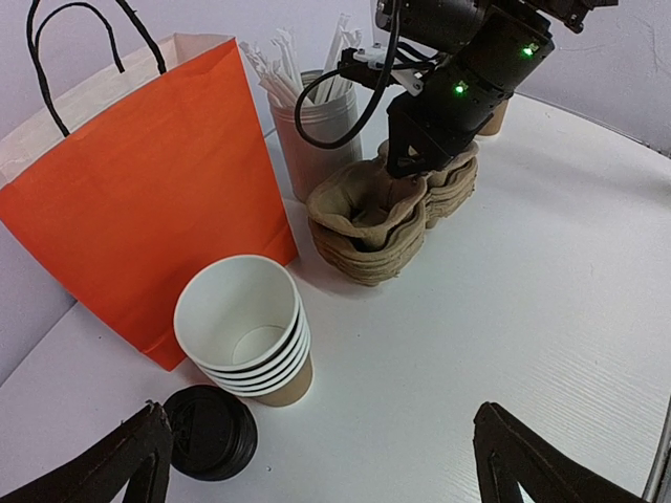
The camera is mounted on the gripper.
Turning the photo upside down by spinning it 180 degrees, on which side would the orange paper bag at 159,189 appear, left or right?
right
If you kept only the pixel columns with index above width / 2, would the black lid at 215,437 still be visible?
no
